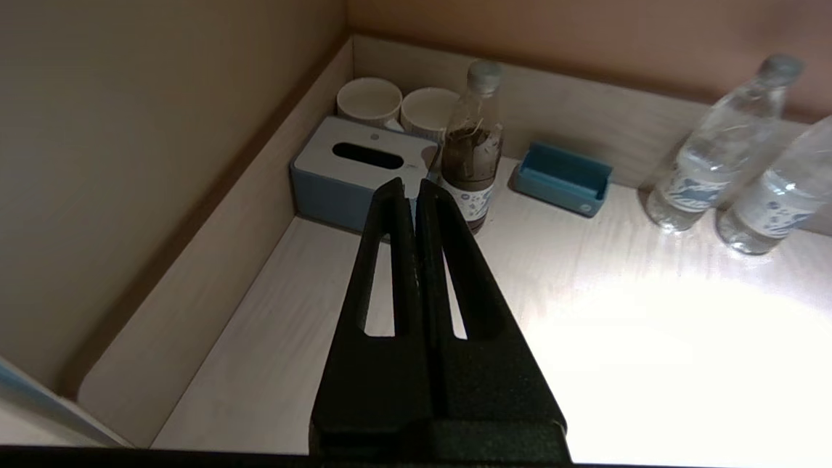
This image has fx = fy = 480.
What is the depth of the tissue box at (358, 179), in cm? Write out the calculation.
True size ≈ 13.1 cm
Edge pixels: (346, 227), (372, 127)
Size in the image = √((372 − 346)² + (227 − 127)²) = 103 px
Depth = focal length × true size / size in the image = 480 × 13.1 / 103 = 61.0 cm
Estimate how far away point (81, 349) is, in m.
0.343
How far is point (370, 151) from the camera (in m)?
0.580
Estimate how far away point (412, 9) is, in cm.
60.0
